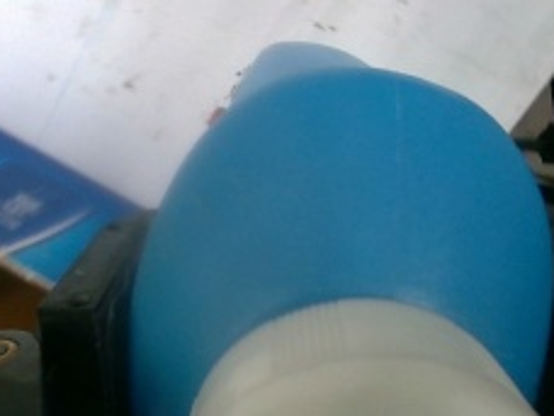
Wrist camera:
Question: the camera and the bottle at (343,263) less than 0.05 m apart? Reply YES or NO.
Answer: NO

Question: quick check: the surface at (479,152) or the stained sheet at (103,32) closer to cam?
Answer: surface at (479,152)

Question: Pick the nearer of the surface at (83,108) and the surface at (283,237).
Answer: surface at (283,237)

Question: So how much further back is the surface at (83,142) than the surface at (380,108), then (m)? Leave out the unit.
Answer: 0.322

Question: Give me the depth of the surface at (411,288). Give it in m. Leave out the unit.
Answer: 0.068

